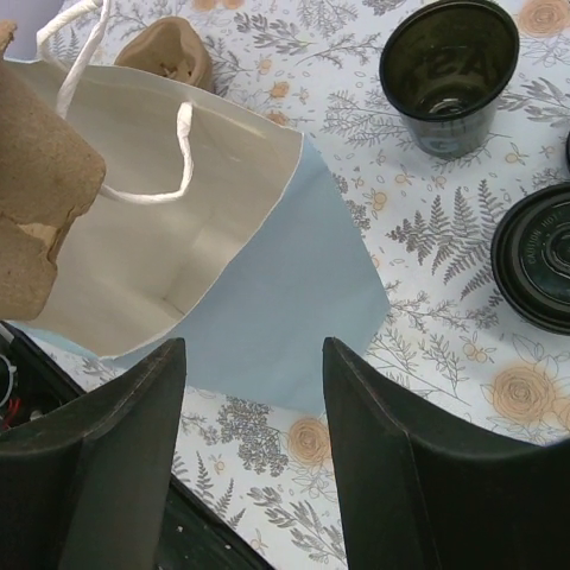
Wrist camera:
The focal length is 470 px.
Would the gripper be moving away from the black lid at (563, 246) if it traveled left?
Yes.

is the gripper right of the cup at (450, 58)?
No.

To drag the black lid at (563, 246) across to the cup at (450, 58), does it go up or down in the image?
Up.

